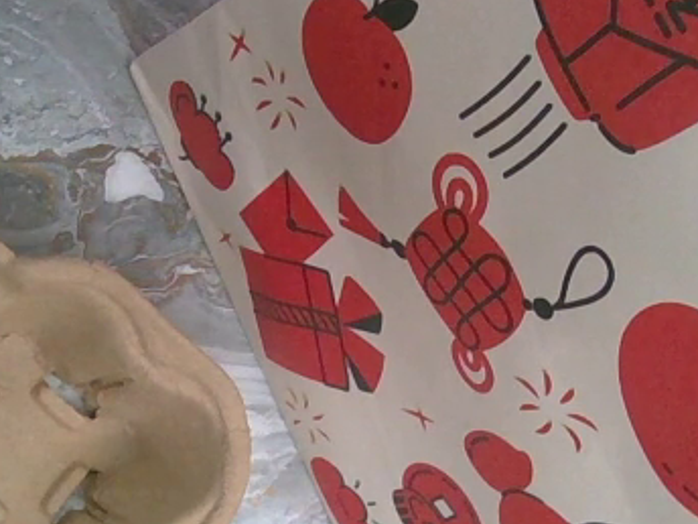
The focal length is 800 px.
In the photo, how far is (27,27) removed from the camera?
10.20 inches

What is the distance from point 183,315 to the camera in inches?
11.25

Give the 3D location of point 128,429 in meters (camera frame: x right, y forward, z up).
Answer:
(-0.072, 0.254, -0.055)

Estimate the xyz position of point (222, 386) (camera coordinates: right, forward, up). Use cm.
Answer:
(-3.8, 23.5, -3.7)

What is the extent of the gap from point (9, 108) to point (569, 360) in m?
0.188

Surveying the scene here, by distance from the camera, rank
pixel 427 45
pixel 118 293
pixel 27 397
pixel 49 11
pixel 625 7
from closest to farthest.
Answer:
pixel 625 7, pixel 427 45, pixel 118 293, pixel 27 397, pixel 49 11

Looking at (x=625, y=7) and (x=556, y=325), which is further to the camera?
(x=556, y=325)

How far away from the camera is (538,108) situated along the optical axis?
0.551 feet

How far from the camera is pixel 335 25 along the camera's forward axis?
0.201 m

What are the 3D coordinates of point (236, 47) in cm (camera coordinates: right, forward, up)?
(-3.3, 23.3, 6.1)

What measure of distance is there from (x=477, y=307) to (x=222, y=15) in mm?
111

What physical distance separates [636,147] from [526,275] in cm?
4.3

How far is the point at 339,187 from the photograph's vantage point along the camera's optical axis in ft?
0.745

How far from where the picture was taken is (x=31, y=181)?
25.6cm

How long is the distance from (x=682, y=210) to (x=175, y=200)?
185mm

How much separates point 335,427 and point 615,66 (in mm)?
170

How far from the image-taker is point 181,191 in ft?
0.950

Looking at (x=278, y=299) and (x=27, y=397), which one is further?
(x=278, y=299)

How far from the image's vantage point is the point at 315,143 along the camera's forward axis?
0.745 ft

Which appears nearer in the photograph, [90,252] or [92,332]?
[92,332]

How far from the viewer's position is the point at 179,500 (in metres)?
0.236

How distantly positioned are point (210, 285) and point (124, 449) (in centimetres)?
6.9

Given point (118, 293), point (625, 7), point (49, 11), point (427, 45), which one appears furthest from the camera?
point (49, 11)
